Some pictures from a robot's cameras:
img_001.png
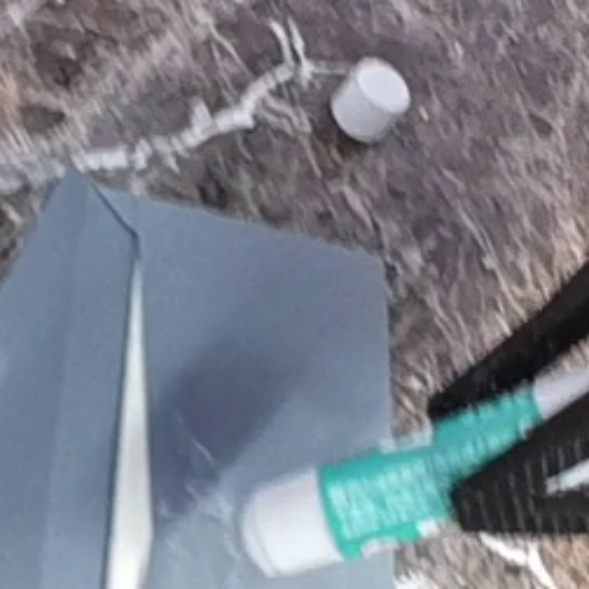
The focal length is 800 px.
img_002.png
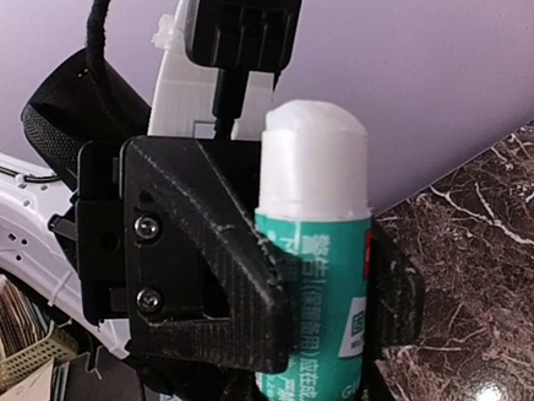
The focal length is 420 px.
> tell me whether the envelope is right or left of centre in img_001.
Left.
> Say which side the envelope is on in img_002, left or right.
Left.
